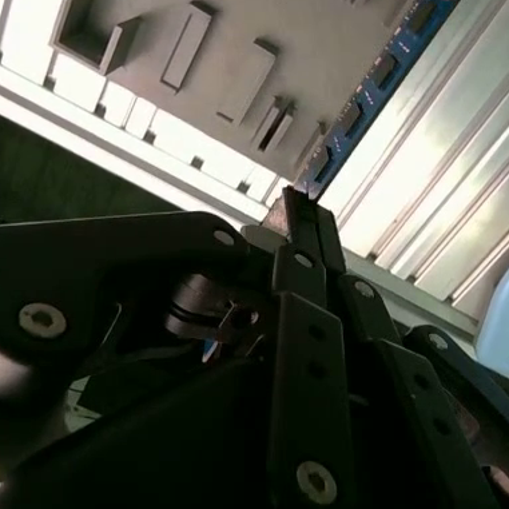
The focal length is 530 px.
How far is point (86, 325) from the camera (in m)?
0.074
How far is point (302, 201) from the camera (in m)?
0.156
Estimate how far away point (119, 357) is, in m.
0.098
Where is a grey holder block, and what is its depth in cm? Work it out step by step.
Location: (199, 14)
Edges: (171, 87), (203, 4)
Apparent size = sqrt((203 - 171)^2 + (87 - 4)^2) = 89 px
Real size: about 5.6 cm
Depth = focal length * real size / apparent size = 530 * 5.6 / 89 = 33.3 cm
